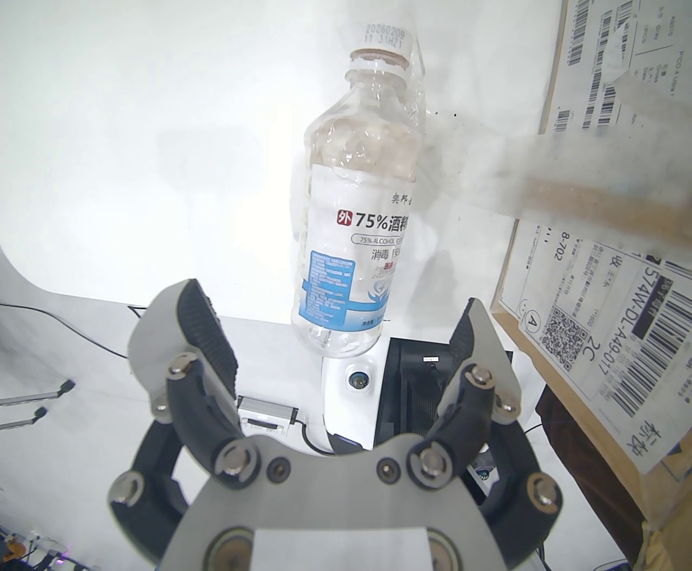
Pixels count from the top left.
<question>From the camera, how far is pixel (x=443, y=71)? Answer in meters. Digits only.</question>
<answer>0.149</answer>
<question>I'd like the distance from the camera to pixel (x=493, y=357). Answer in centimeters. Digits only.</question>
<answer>9.1</answer>
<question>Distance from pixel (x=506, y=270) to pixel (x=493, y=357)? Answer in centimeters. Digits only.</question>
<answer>14.7</answer>
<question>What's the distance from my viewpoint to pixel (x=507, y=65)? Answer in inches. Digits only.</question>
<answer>5.7</answer>
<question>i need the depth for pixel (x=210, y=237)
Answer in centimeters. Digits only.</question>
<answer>20.5</answer>
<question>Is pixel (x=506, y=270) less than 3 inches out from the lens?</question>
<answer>no</answer>
